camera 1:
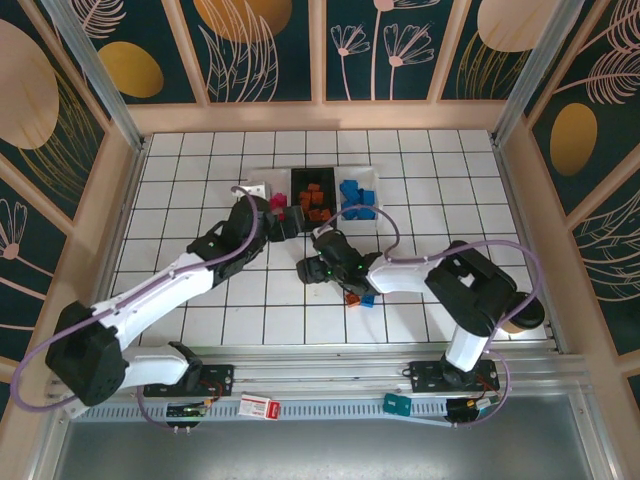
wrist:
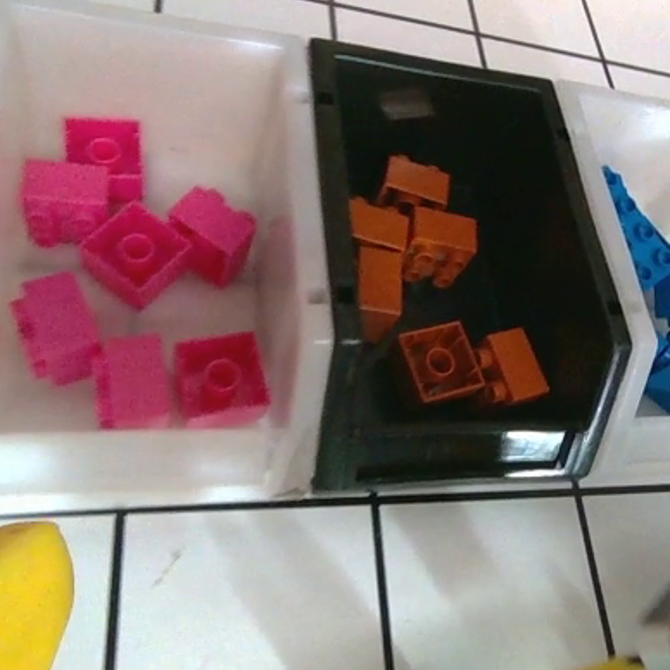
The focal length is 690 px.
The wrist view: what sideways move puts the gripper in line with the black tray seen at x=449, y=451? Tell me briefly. 1.9 cm to the right, roughly.
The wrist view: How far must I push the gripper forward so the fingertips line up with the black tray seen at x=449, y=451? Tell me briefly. Roughly 14.4 cm.
